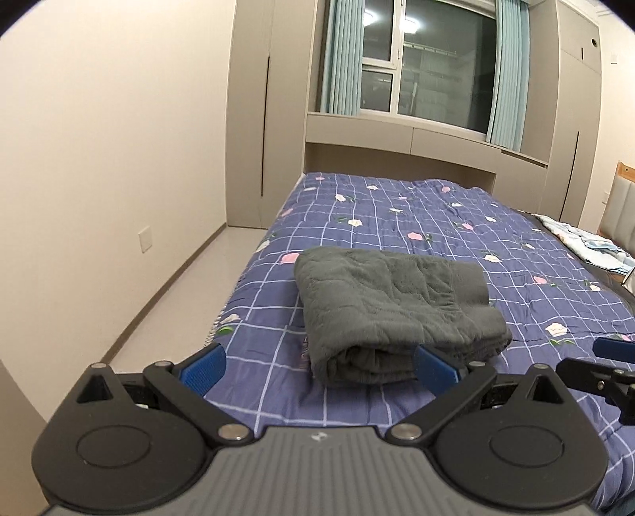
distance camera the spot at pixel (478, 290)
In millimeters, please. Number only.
358
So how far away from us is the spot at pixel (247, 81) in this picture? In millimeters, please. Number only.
1569
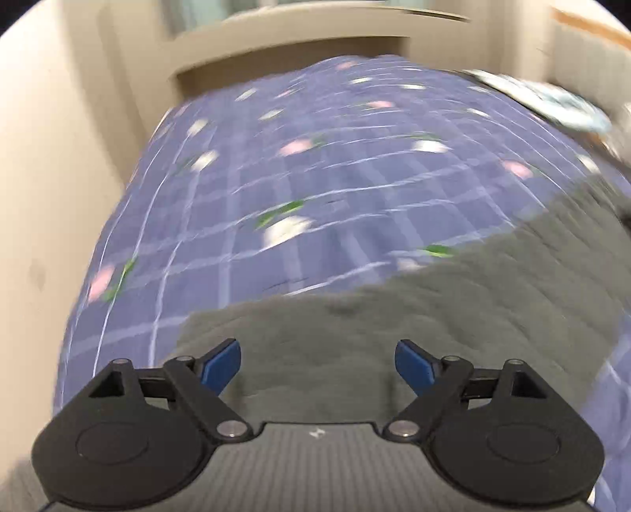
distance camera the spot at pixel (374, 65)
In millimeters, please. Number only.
846
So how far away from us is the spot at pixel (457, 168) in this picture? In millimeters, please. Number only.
363
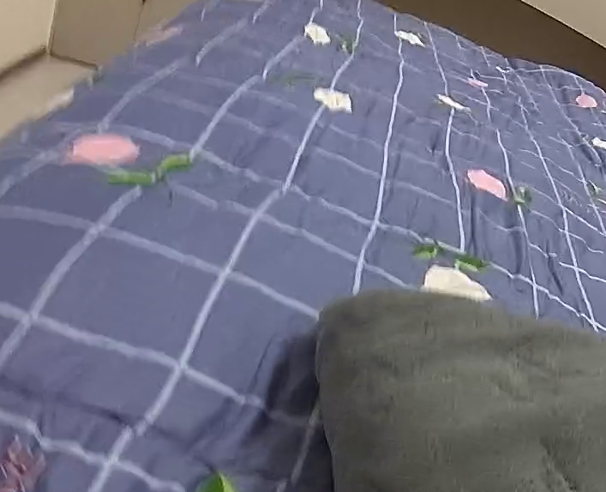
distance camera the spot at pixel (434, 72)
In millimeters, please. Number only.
884
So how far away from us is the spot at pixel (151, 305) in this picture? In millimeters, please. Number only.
284
